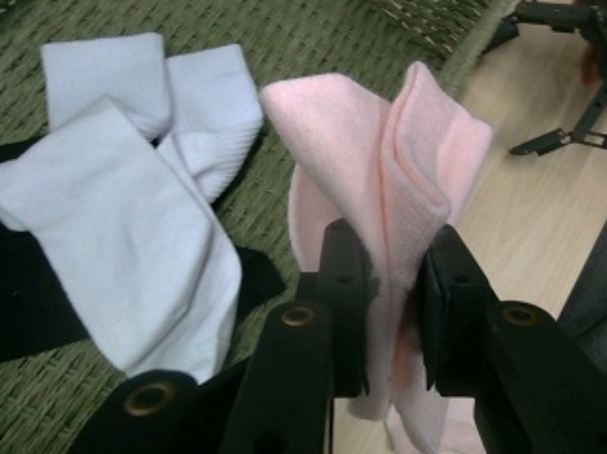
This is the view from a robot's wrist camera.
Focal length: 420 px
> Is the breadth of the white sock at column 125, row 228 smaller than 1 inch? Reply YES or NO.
NO
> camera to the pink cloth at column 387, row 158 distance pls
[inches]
3.8 inches
